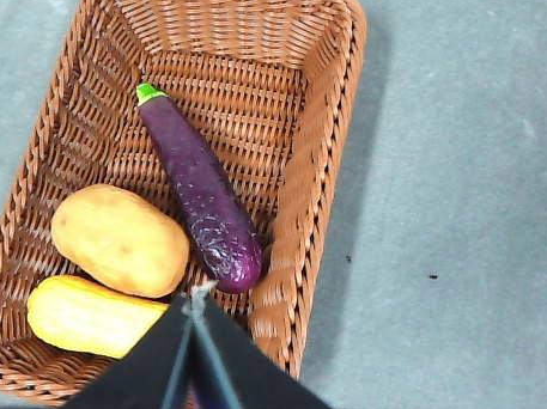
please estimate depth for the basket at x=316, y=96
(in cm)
Approximately 36.3 cm.
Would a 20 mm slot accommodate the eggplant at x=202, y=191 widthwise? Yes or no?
No.
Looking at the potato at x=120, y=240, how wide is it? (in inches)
About 2.2 in, judging by the image.
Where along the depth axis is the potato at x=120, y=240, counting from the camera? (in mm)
Somewhere near 308 mm.
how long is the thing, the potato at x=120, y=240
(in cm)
8.6 cm or so.
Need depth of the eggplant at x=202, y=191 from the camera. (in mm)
Somewhere near 332 mm.
